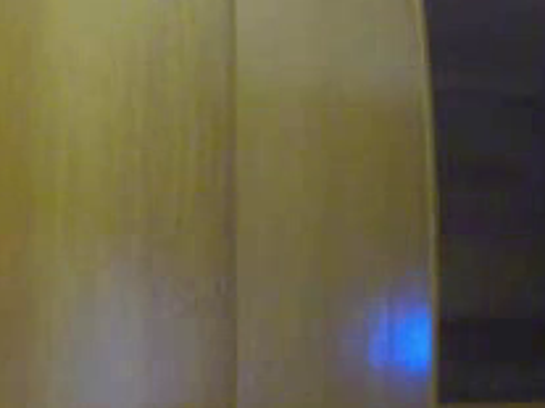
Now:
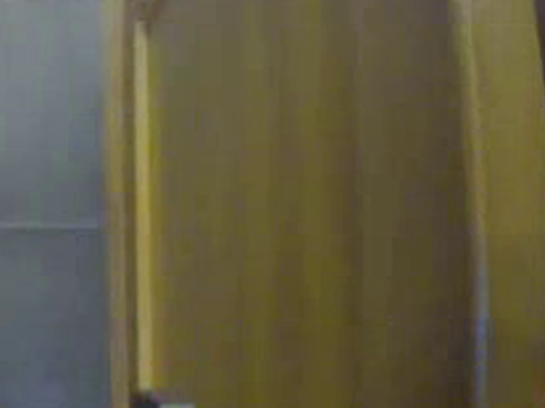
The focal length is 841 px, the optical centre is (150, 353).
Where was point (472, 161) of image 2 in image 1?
moved
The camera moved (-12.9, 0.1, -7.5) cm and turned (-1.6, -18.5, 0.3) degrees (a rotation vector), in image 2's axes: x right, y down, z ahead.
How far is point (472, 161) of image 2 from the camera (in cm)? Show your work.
Same point in image 1: it moved, so can't triangulate
Estimated depth ≈ 9.7 cm
